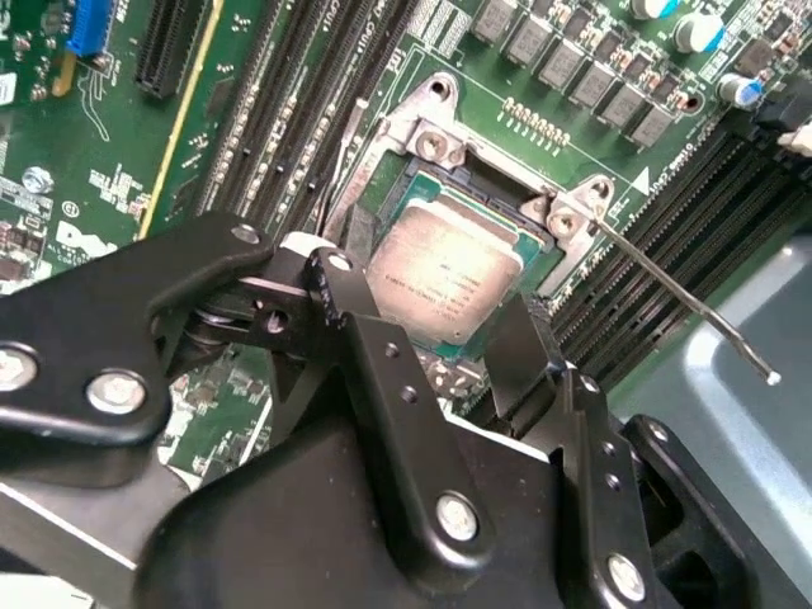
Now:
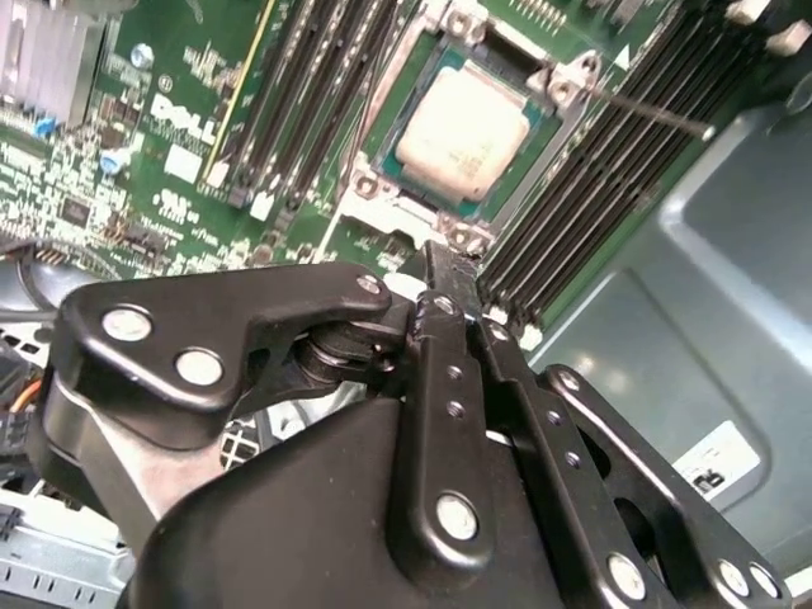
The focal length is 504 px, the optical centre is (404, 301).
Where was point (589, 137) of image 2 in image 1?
[598, 271]
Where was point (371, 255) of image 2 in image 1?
hidden
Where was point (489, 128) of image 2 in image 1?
[472, 267]
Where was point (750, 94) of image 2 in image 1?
[804, 222]
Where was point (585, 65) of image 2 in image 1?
[594, 189]
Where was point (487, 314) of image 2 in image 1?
hidden
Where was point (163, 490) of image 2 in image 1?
on the gripper
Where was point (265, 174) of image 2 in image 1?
hidden
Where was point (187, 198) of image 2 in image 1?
hidden
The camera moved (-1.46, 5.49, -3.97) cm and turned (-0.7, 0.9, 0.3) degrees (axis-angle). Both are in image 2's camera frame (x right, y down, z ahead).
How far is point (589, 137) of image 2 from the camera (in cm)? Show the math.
Same point in image 1: (598, 271)
Lens distortion: small
Without the rotation = (598, 271) rotated by (0.7, -0.9, -0.3) degrees = (589, 264)
Parallax in y = 264 − 137 = 127 px
Pixels from centre = 264 − 301 = -37 px
Depth = (focal length × move down − pixels from centre × move ahead) ÷ parallax = (504 × 5.49 − (-37) × (-3.97)) ÷ 127 = (2766.96 − 146.89) ÷ 127 = 2620.07 ÷ 127 = 20.6 cm
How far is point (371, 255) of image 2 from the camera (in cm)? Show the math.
Same point in image 1: hidden, so can't triangulate
Depth by eye ≈ 23.4 cm
